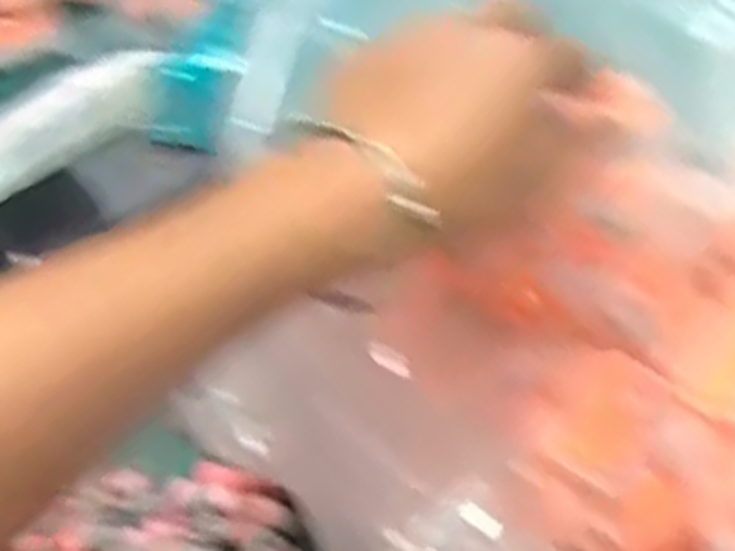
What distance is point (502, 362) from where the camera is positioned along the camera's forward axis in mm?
509

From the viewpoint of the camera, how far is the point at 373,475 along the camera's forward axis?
51.6cm

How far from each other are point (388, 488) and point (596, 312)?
11.2cm

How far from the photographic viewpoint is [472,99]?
1.327 ft

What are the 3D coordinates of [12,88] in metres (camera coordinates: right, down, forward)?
(-0.204, -0.108, 0.713)

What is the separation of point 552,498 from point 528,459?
0.017m

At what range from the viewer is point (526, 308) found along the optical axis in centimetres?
50.0

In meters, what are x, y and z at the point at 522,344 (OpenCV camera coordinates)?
(0.058, 0.027, 0.506)

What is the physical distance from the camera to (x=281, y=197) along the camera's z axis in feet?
1.237

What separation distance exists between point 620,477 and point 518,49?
0.159 meters

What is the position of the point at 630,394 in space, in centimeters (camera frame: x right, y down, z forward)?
(9.1, 4.3, 47.2)

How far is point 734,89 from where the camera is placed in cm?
54.8

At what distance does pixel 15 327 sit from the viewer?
344 millimetres

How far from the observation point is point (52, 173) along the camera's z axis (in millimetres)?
624

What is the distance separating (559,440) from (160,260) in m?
0.171

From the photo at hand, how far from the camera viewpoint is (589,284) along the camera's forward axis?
0.471 meters
